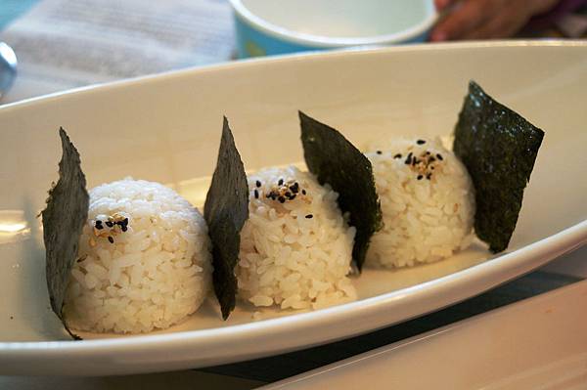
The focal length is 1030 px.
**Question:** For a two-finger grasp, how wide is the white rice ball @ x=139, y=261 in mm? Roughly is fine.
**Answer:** 60 mm.

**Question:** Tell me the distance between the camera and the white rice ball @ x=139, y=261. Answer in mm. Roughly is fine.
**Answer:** 390 mm.

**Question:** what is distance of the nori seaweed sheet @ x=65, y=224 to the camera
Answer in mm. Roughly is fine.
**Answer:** 381 mm.

